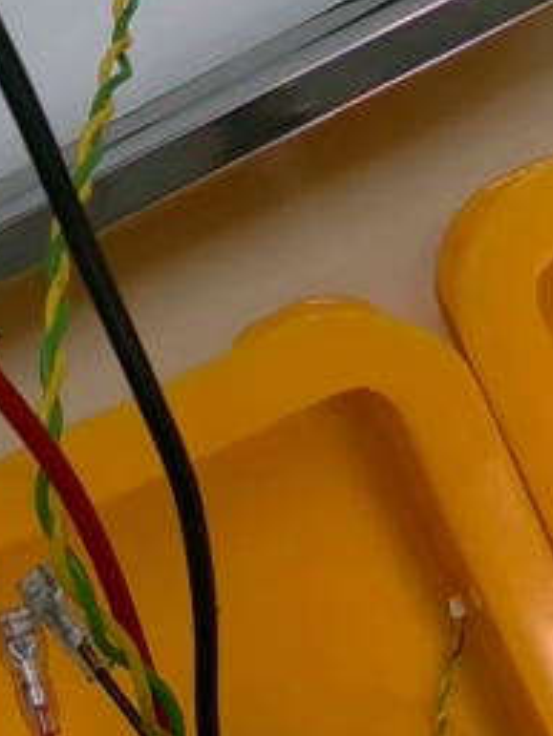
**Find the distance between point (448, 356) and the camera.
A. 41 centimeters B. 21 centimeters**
B.

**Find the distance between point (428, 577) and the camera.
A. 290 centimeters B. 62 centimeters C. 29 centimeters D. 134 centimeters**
C.

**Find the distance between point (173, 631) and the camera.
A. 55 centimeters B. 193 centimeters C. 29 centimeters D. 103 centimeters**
C.

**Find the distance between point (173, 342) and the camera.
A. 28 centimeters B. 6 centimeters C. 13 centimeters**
A.

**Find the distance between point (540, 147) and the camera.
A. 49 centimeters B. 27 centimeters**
B.

